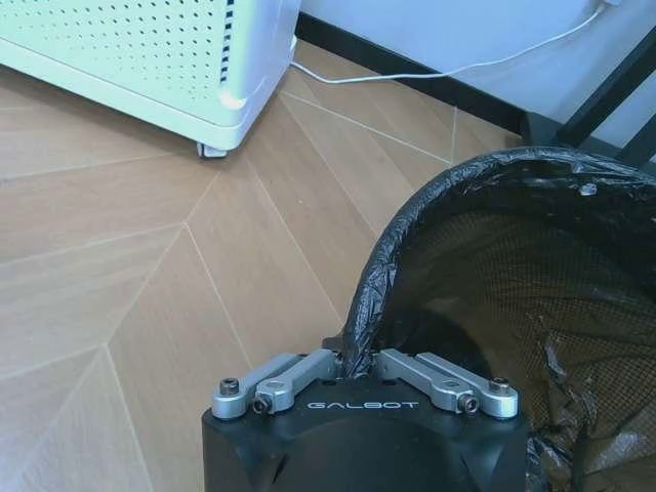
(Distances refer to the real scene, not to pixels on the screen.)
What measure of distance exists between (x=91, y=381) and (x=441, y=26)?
91.7 cm

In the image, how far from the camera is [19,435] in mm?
387

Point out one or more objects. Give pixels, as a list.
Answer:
- white cable [422, 76]

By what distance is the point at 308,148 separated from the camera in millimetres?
753

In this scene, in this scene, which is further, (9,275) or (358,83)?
(358,83)

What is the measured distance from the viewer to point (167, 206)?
58.7 centimetres

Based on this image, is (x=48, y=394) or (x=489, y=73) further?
(x=489, y=73)

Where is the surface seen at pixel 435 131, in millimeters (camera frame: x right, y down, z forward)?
(238, -268, 907)

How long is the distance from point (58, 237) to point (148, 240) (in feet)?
0.34

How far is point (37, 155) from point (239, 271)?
33.3 cm

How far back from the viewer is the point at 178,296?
516 mm

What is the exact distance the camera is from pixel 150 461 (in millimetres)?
408

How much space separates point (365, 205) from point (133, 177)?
1.224 ft

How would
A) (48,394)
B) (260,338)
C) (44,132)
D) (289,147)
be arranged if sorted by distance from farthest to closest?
(289,147)
(44,132)
(260,338)
(48,394)

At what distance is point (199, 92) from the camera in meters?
0.54

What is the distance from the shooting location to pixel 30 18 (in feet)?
1.70

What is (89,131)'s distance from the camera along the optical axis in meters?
0.62

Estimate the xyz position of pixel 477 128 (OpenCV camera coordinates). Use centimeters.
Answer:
(35.4, -29.3, 96.5)
